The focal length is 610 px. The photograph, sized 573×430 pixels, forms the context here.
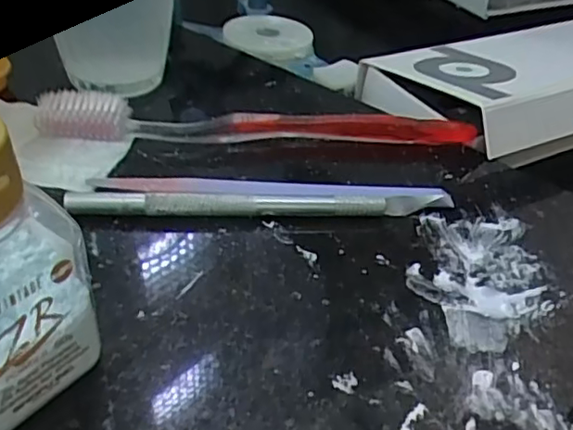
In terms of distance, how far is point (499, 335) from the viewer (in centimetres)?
18.8

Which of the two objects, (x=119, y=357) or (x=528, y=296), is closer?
(x=119, y=357)

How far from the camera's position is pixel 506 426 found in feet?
0.54

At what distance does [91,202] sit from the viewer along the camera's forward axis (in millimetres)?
215

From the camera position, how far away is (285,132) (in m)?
0.26

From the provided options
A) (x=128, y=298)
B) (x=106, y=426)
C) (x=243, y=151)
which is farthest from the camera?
(x=243, y=151)

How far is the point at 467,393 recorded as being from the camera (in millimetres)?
170

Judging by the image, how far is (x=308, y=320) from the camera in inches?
7.35

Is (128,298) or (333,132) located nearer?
(128,298)

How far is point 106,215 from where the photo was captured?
0.21m

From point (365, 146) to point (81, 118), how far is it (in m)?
0.12

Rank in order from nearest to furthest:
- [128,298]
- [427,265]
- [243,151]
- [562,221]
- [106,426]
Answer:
[106,426] → [128,298] → [427,265] → [562,221] → [243,151]

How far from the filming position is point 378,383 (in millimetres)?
170

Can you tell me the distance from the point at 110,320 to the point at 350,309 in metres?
0.07

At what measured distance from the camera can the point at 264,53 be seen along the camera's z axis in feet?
1.17

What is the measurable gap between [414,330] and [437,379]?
0.02 metres

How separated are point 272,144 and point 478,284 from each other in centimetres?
10.7

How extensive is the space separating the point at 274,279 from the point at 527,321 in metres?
0.08

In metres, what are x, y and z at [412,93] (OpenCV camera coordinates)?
(0.063, -0.061, 0.302)

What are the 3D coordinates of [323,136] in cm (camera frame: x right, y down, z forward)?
(1.6, -3.4, 26.6)

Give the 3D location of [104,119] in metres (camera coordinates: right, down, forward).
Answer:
(-0.075, -0.039, 0.248)

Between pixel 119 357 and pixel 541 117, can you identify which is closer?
pixel 119 357

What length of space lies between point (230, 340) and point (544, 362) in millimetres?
94
